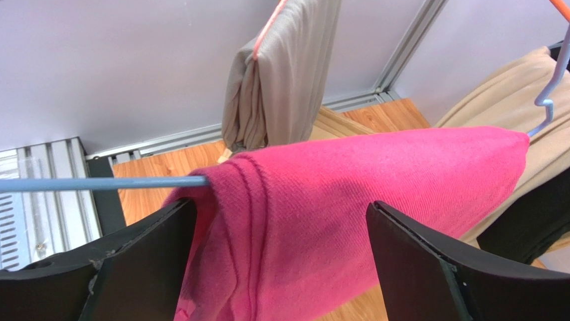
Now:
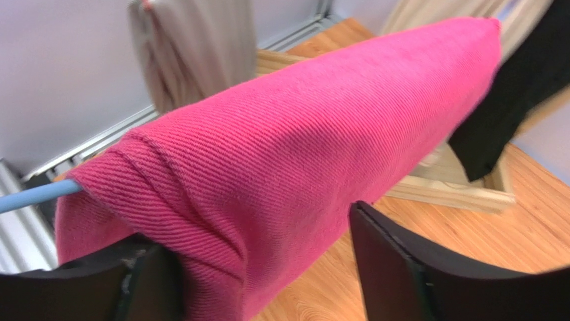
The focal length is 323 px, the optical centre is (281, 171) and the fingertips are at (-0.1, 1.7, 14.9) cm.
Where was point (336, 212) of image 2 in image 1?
[360, 268]
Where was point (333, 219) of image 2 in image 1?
[355, 274]
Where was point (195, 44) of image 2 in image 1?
[276, 93]
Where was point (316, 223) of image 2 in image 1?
[341, 271]
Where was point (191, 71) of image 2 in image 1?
[265, 113]
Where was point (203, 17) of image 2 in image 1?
[290, 74]
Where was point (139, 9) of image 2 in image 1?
[246, 58]
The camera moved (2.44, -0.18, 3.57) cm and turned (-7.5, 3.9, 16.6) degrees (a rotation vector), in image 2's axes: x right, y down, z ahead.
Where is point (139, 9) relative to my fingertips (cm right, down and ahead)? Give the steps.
In image 1: (246, 58)
Lens distortion: small
Corrected for the turn = (246, 58) rotated by (7.5, -3.9, -16.6) degrees = (182, 26)
Parallax in x = 182 - 139 = 43 px
Pixels from centre = 182 - 281 = -99 px
Depth = (focal length * move right - pixels from centre * move ahead) / parallax = (323 * 2.44 - (-99) * 3.57) / 43 = (788.12 - (-353.43)) / 43 = 1141.55 / 43 = 26.5 cm
Right of the camera: about -11.8 cm
Down from the camera: about -13.4 cm
From the fingertips = (right, down, depth) - fingertips = (-11.8, -13.4, 26.5) - (-0.1, 1.7, 14.9) = (-11.7, -15.1, 11.6) cm
Between the fingers? no
